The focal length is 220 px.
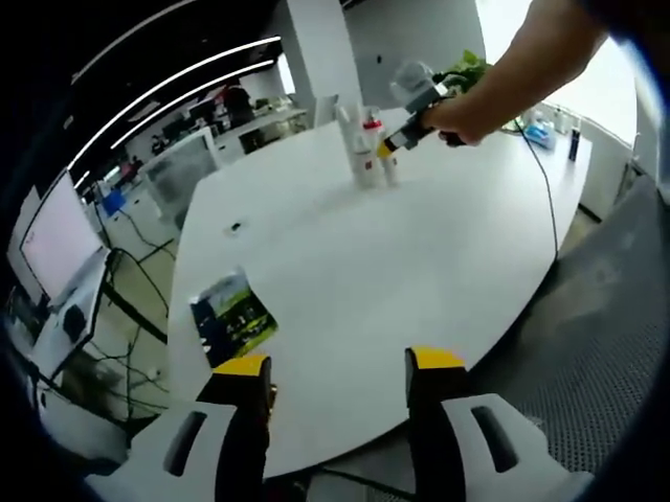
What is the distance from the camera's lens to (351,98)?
2497 millimetres

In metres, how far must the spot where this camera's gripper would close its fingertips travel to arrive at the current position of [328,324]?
0.132

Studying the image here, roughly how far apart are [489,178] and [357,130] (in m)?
0.318

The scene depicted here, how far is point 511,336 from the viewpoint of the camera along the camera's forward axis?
18.3 centimetres

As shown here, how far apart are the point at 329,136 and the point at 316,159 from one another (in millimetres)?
284

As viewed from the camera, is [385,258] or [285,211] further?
[285,211]

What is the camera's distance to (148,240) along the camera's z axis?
1931mm

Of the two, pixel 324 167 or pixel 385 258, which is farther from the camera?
pixel 324 167

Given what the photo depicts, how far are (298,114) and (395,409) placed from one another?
2721 millimetres

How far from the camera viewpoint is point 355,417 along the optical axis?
16.8cm

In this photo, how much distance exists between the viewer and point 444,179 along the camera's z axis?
430 millimetres

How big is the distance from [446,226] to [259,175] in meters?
0.606

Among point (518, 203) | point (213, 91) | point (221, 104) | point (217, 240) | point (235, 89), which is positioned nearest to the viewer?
point (518, 203)

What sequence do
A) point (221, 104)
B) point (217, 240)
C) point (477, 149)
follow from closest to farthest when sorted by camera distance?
point (217, 240), point (477, 149), point (221, 104)

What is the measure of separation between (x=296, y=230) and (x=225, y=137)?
255.1 cm

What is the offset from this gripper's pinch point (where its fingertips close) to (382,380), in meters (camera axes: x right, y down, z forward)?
(0.046, 0.078, 0.067)

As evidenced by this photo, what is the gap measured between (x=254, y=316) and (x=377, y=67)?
11.392 ft

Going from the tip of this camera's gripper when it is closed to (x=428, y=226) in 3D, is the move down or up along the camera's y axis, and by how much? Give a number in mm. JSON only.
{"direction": "up", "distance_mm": 90}

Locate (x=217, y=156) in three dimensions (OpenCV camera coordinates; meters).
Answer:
(-0.658, -0.511, 0.994)

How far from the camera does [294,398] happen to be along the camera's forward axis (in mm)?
191

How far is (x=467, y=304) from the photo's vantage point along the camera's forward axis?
0.740ft

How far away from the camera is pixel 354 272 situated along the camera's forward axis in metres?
0.301

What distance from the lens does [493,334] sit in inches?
7.48

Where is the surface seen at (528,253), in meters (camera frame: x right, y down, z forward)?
(0.287, 0.004, 0.246)

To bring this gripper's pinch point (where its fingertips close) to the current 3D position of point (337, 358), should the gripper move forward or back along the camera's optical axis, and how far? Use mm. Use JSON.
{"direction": "forward", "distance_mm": 94}

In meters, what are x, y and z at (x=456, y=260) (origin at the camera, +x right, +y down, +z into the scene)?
(0.162, 0.014, 0.274)

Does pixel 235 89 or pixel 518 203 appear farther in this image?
pixel 235 89
